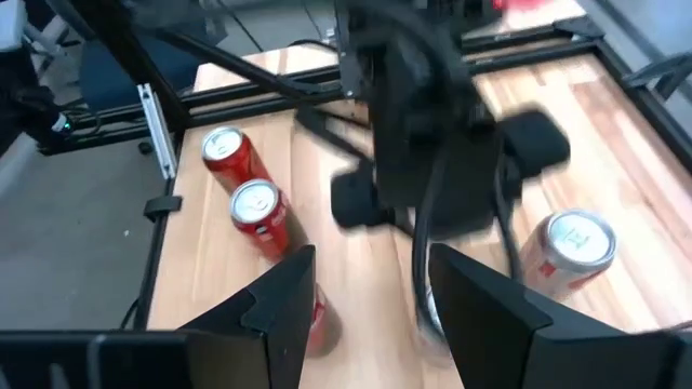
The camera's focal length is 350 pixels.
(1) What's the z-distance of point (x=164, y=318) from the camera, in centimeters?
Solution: 45.2 cm.
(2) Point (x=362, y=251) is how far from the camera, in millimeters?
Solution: 461 mm.
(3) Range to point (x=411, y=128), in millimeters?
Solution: 154 mm.
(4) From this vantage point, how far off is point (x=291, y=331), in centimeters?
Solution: 7.4 cm.
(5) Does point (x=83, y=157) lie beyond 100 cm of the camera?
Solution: Yes.
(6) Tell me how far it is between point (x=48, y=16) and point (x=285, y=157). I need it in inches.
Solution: 113.4 in.
